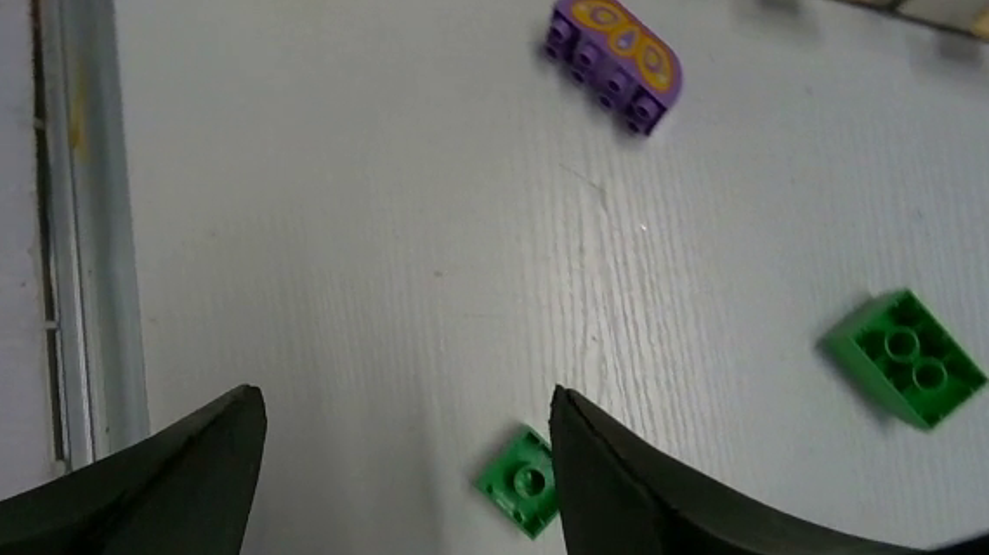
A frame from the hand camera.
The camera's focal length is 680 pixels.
With 12 o'clock as straight ahead, which is closer to the direction of the small green brick located at <890, 346> for a viewer in front of the camera looking back at it: 9 o'clock or 3 o'clock?
=> 9 o'clock
Wedging a spacer between the small green brick located at <890, 346> and the small green lego located at <516, 479>, should it be placed just right or left of the small green brick located at <890, 346> in the image?
=> left
If a right-to-left scan line sweeps across the photo, does it pass the gripper before or after the purple brick located at <613, 54>?
=> after
If I nudge the purple brick located at <613, 54> horizontally to decrease its separation from the gripper, does it move left or right?
=> left
